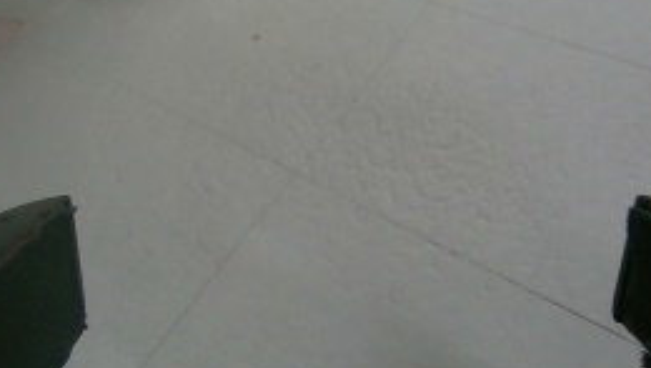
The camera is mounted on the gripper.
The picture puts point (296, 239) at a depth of 164 millimeters.
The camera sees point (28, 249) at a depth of 72 millimeters.
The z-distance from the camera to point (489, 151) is 175 millimeters.
